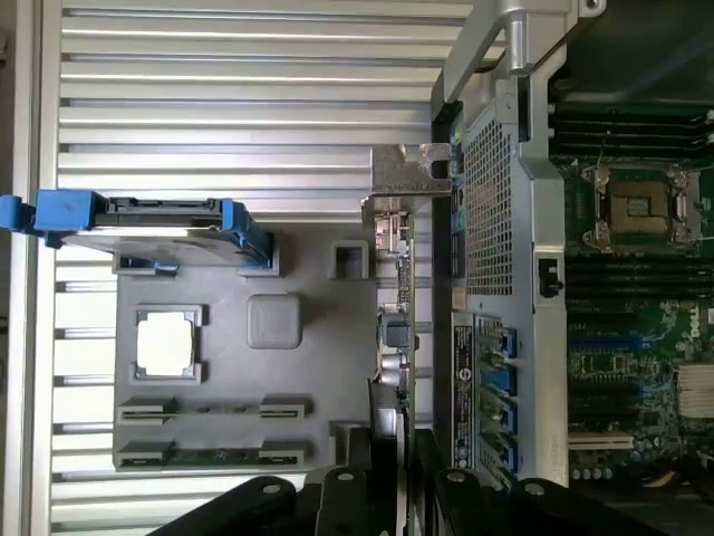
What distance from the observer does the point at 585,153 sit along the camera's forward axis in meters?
0.379

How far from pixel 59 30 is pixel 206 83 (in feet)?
0.448

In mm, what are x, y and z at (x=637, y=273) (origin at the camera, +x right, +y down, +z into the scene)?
(243, 0, 376)

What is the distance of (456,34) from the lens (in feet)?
1.320

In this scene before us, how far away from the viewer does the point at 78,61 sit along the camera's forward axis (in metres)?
0.385

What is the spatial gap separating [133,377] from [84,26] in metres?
0.312

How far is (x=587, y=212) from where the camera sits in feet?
1.235

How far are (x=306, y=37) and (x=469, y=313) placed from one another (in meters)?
0.283

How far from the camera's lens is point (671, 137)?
381mm

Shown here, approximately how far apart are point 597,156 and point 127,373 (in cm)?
44.2

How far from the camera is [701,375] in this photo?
1.223 ft

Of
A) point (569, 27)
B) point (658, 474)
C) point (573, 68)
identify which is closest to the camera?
point (569, 27)

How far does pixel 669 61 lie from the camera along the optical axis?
0.317m

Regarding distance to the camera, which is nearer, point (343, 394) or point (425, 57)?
point (343, 394)

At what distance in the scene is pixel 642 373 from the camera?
1.223 feet

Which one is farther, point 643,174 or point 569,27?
point 643,174

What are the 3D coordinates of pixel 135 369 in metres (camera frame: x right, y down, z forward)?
(-0.179, 0.078, 0.355)
